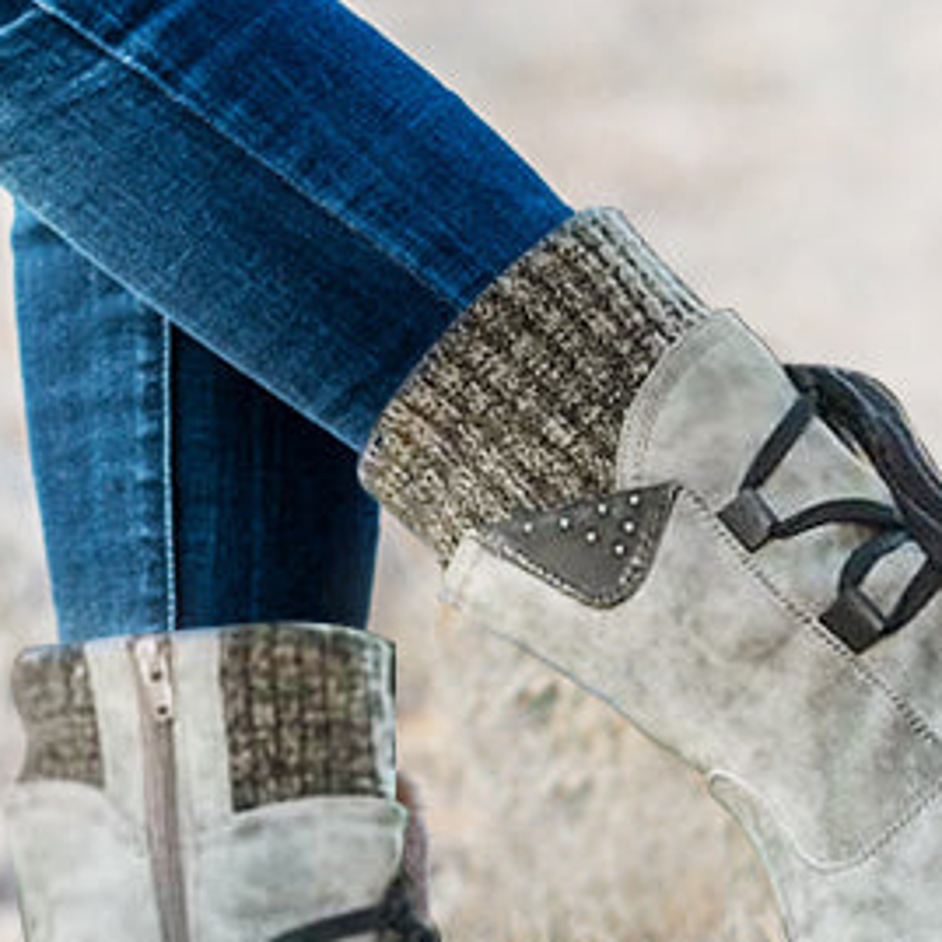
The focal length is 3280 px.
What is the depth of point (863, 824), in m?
1.045
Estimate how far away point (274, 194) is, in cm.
102.0
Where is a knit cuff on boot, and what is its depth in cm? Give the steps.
Location: (264, 716)
Opposite edges: (19, 712), (390, 716)
Span in pixels = √((390 − 19)² + (716 − 712)²) = 371 px
True span ≈ 12.5 cm
Depth = focal length × true span / span in pixels = 3280 × 12.5 / 371 = 110.5 cm
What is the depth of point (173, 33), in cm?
101.7
